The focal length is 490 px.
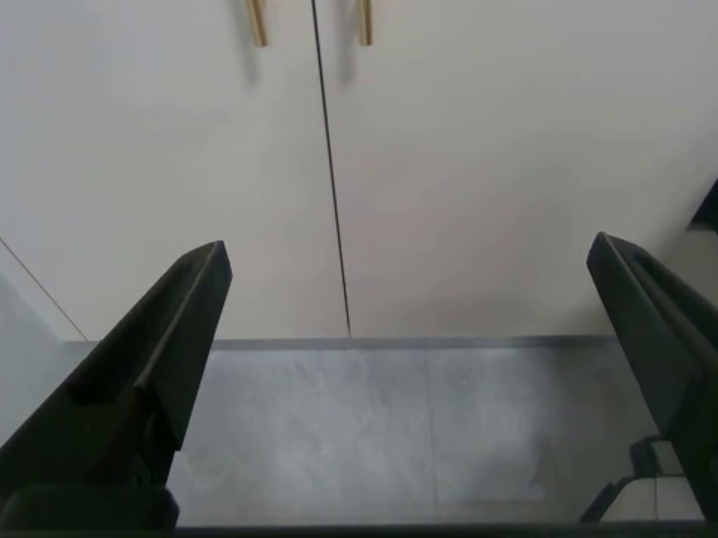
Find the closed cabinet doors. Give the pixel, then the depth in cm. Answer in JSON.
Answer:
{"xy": [527, 135], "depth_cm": 43.9}

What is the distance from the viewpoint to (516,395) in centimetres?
73.2

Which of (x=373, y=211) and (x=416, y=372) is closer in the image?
(x=373, y=211)

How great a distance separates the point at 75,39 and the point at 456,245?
0.393 meters

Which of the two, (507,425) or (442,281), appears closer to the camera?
(442,281)

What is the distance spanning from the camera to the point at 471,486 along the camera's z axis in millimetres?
654

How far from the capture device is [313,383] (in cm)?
75.0

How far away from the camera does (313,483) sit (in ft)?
2.174

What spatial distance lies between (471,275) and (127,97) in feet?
1.301

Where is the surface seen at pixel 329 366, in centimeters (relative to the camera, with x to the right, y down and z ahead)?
(-4.6, 15.2, 76.8)

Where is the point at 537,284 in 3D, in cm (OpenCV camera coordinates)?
(21.9, 1.9, 59.6)

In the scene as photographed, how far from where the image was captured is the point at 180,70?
0.397 m

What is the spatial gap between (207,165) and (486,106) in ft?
0.848

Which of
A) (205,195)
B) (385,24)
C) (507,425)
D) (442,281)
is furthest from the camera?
(507,425)

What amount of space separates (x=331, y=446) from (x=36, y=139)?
1.655 feet

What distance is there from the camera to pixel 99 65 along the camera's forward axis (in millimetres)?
394

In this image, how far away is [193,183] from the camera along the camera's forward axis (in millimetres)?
482

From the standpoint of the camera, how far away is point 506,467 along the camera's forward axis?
668 mm
